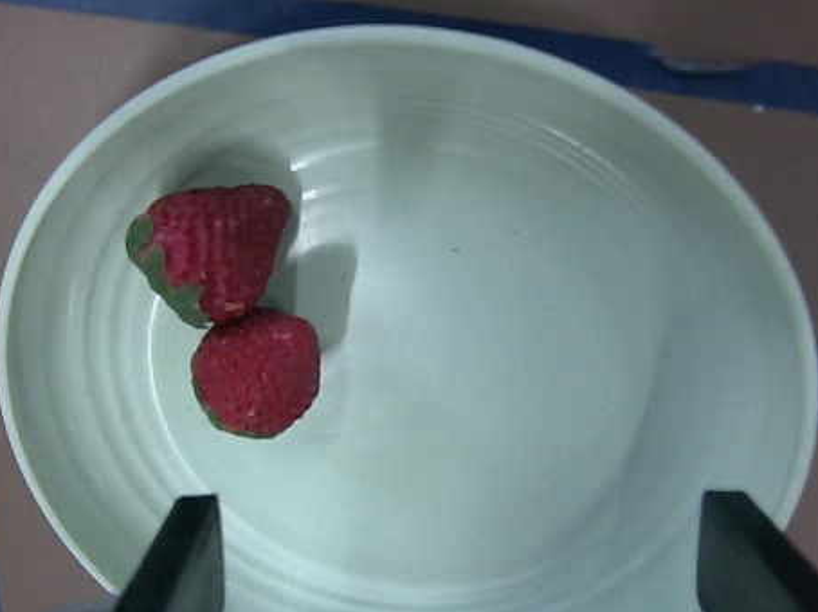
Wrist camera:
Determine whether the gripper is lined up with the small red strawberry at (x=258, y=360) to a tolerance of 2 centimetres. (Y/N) N
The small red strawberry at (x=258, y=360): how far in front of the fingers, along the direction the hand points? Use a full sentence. Ignoring sideways offset, the small red strawberry at (x=258, y=360) is ahead of the fingertips along the gripper's pointing direction by 42 millimetres.
